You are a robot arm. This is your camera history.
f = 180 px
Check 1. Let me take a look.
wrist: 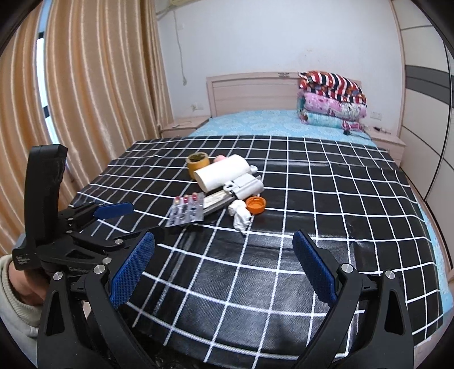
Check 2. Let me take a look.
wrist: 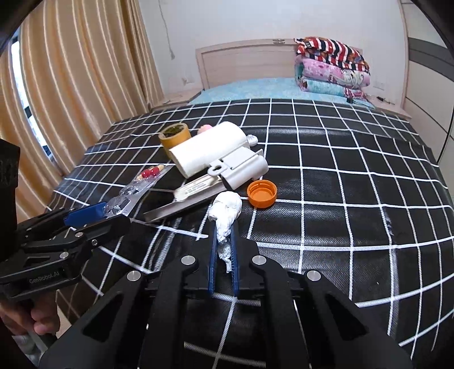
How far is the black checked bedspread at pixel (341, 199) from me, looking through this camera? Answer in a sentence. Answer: In camera coordinates, the black checked bedspread at pixel (341, 199) has a depth of 0.155 meters.
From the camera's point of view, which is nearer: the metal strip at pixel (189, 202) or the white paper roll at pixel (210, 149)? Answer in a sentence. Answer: From the camera's viewpoint, the closer of the metal strip at pixel (189, 202) and the white paper roll at pixel (210, 149) is the metal strip.
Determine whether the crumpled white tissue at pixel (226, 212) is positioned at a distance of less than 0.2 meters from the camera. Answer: Yes
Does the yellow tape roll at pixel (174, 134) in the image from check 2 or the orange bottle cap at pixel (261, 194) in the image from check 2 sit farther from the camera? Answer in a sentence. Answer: Comparing the orange bottle cap at pixel (261, 194) in the image from check 2 and the yellow tape roll at pixel (174, 134) in the image from check 2, the more distant object is the yellow tape roll.
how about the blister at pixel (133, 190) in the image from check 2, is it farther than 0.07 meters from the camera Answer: Yes
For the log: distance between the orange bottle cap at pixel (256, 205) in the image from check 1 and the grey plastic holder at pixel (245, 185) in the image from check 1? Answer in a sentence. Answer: As the crow flies, the orange bottle cap at pixel (256, 205) in the image from check 1 to the grey plastic holder at pixel (245, 185) in the image from check 1 is 0.040 meters.
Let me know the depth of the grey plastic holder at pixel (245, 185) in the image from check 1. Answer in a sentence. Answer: The grey plastic holder at pixel (245, 185) in the image from check 1 appears at a camera distance of 0.290 meters.
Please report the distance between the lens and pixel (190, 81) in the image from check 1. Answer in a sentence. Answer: Pixel (190, 81) in the image from check 1 lies at roughly 1.882 meters from the camera.
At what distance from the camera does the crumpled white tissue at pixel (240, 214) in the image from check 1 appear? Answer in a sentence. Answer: The camera sees the crumpled white tissue at pixel (240, 214) in the image from check 1 at a depth of 0.242 meters.
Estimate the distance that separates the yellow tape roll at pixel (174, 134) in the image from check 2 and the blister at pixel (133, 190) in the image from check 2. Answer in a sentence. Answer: The straight-line distance between the yellow tape roll at pixel (174, 134) in the image from check 2 and the blister at pixel (133, 190) in the image from check 2 is 0.119 meters.
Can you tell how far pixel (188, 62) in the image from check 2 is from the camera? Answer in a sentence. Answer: The camera sees pixel (188, 62) in the image from check 2 at a depth of 1.627 meters.
